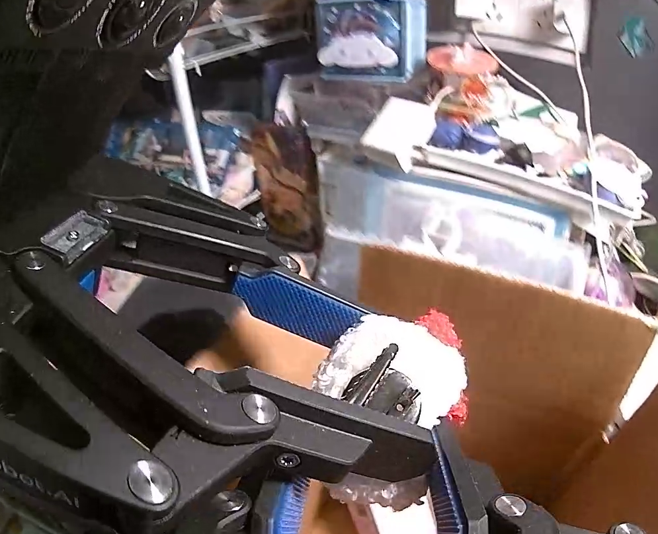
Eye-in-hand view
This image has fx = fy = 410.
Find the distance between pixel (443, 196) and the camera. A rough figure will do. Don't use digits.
thirty-four centimetres
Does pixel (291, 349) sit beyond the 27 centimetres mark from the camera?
nope
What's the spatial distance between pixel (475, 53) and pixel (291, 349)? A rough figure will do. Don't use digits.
thirty-three centimetres
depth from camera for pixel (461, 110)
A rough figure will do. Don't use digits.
thirty-six centimetres
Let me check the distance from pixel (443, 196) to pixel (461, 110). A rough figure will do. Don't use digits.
ten centimetres
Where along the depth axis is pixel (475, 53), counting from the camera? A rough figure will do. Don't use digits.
thirty-four centimetres
